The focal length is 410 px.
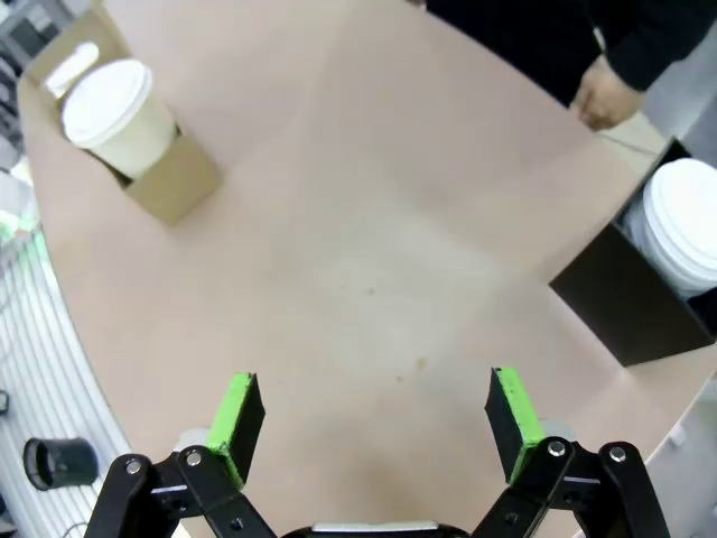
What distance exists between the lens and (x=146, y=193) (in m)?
0.35

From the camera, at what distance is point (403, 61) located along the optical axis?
44.6cm

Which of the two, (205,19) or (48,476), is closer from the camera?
(48,476)

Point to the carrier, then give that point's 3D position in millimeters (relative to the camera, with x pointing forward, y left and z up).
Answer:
(169, 181), at (367, 186, 96)

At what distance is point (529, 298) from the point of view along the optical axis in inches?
13.65

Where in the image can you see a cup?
[111, 109]

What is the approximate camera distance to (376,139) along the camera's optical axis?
0.41 m

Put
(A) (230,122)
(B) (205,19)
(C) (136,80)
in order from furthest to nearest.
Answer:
1. (B) (205,19)
2. (A) (230,122)
3. (C) (136,80)

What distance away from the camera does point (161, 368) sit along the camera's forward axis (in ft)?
1.23

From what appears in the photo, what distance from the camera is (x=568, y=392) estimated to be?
317 millimetres

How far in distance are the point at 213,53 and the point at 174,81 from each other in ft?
0.23

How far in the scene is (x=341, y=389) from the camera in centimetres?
34.7

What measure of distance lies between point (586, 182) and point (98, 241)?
56.3 cm

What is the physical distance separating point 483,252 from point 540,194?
8.9 centimetres

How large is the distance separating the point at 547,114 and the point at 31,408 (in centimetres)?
90.8

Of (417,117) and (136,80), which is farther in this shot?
(417,117)

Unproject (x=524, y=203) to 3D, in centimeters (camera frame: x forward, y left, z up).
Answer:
(37.3, -16.2, 7.3)

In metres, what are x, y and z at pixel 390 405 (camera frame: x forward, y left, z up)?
(0.337, -0.027, -0.108)

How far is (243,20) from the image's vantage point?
0.52 m
